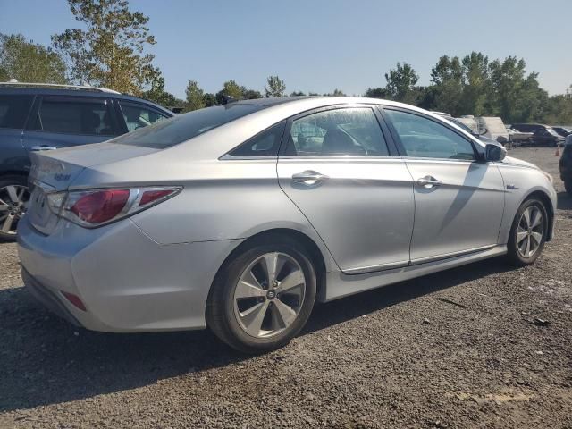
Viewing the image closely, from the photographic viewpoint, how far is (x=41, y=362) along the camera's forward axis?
3000mm

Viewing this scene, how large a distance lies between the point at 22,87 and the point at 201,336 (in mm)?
4443

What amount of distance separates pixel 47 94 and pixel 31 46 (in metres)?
29.8

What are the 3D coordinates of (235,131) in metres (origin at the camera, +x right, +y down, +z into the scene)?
(-0.32, -0.52, 3.17)

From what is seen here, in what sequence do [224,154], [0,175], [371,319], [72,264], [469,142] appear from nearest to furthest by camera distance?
[72,264] < [224,154] < [371,319] < [469,142] < [0,175]

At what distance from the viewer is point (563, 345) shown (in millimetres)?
3305

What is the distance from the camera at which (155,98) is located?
38156 mm

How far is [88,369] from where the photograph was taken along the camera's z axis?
9.64ft

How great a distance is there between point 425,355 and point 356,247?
0.83 m

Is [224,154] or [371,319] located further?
[371,319]

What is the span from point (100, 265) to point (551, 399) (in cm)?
248

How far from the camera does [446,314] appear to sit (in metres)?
3.81

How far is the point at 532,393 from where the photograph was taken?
8.93 ft

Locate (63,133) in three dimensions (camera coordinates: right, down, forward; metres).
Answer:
(-2.66, -0.97, 6.01)

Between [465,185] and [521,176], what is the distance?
95cm

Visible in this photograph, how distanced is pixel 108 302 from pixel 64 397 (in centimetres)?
55

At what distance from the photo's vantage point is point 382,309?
3.91m

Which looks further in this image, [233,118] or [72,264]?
[233,118]

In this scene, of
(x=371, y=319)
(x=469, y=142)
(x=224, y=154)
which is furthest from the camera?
(x=469, y=142)

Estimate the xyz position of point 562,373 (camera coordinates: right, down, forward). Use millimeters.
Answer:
(1623, 931, 2949)

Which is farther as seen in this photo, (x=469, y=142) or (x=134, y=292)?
(x=469, y=142)

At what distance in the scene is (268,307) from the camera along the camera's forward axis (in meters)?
3.14

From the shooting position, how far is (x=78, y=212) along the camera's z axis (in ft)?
8.79
